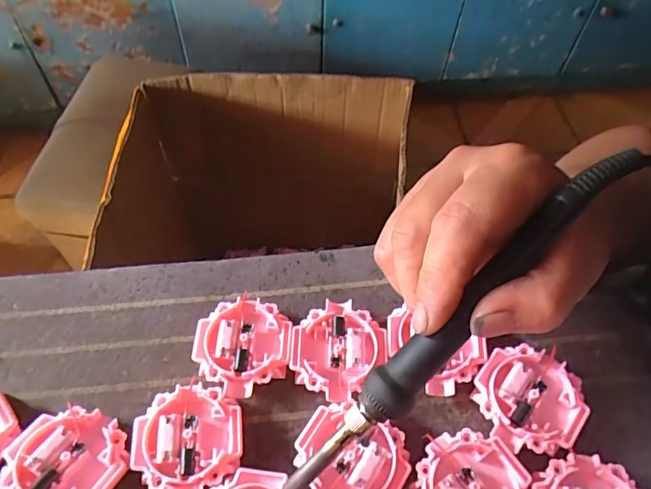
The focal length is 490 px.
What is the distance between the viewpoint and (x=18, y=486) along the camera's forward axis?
0.219m

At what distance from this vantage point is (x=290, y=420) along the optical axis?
0.258 metres

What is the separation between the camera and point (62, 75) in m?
1.173

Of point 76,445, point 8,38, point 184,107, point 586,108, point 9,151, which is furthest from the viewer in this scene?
point 586,108

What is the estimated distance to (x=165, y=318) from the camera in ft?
0.952

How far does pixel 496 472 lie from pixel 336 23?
112.0 cm

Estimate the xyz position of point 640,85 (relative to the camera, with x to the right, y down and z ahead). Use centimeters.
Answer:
(93.4, -47.2, 145.2)

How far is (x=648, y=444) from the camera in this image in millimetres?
251

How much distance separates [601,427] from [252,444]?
179 mm

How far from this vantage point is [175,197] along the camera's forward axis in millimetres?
856

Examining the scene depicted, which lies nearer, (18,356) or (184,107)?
(18,356)

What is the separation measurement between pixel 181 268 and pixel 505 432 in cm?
20.8

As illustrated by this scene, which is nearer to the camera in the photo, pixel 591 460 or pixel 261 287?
pixel 591 460

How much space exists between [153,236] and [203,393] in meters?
0.705

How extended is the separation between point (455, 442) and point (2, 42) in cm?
128.5

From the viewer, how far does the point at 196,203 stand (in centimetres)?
87.6

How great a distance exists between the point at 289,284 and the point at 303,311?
0.020m

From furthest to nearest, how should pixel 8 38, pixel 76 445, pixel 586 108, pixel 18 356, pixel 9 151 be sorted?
1. pixel 586 108
2. pixel 9 151
3. pixel 8 38
4. pixel 18 356
5. pixel 76 445

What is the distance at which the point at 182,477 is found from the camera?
23.1 cm

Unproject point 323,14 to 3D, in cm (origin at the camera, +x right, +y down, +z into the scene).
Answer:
(-0.5, -51.6, 110.1)

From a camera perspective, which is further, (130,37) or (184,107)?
(130,37)

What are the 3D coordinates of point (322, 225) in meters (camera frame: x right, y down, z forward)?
(-0.007, -0.038, 0.954)

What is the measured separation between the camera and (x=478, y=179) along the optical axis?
193 mm
